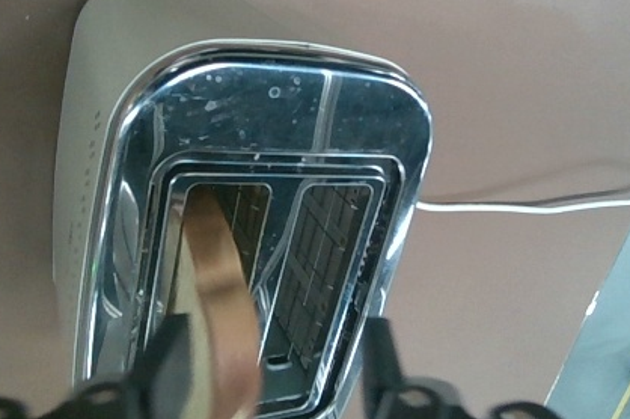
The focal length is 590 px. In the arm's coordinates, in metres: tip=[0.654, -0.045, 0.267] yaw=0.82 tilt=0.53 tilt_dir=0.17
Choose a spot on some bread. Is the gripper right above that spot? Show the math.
Bread: at (217, 323)
Spot straight below the gripper: (190, 190)
Gap right in the picture ~ -0.003 m
Gap up in the picture ~ -0.041 m
Picture right, in the arm's axes = (cos(yaw), sin(yaw)) = (cos(0.82), sin(0.82)) = (0.682, 0.731)
Picture up, in the arm's axes = (-sin(yaw), cos(yaw)) = (-0.731, 0.682)
Move = gap right * picture right + gap up * picture up = -0.003 * (0.682, 0.731) + (-0.041) * (-0.731, 0.682) = (0.028, -0.030) m
New position = tip + move = (0.654, -0.045) + (0.028, -0.030) = (0.682, -0.075) m
Length of the move = sqrt(0.028**2 + (-0.030)**2) = 0.041 m
Lined up (within 0.02 m)? 0.041 >= 0.02, so no
